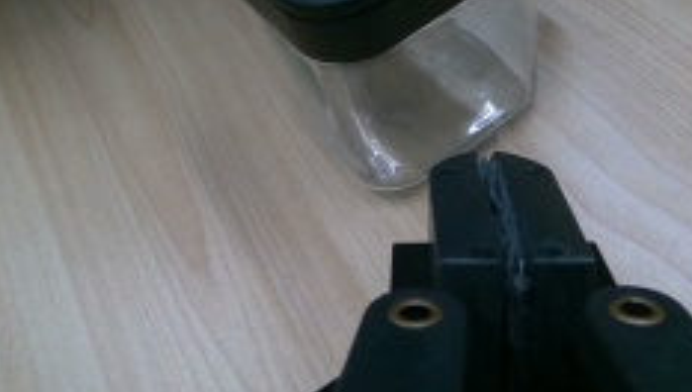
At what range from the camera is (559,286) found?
0.074 metres

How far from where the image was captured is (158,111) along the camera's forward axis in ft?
0.843

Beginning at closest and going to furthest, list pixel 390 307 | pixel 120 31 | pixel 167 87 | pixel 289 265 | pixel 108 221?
pixel 390 307, pixel 289 265, pixel 108 221, pixel 167 87, pixel 120 31

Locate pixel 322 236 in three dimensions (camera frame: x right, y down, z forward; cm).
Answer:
(-0.7, 1.3, 21.0)

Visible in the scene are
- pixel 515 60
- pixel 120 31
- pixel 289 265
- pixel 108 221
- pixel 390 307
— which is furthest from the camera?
pixel 120 31

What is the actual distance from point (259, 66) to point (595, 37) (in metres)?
0.129

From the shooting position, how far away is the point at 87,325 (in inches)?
8.48

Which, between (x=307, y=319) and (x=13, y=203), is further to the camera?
(x=13, y=203)

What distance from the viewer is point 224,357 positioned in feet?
0.649

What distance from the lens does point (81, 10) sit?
302 mm

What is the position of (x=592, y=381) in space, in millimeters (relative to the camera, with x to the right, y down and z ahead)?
(26, 19, 65)

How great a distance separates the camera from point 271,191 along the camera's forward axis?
0.224 metres

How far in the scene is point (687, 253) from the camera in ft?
0.580

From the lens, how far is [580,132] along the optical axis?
8.12 inches

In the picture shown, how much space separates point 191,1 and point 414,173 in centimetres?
14.5

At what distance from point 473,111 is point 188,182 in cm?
10.4

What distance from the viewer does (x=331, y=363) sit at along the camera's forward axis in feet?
0.616

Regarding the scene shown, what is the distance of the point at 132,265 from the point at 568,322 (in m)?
0.176

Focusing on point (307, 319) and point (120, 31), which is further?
point (120, 31)

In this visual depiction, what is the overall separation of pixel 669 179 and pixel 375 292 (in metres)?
0.097

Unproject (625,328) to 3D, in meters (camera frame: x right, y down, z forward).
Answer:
(0.029, 0.014, 0.064)

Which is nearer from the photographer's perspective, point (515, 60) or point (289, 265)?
point (515, 60)
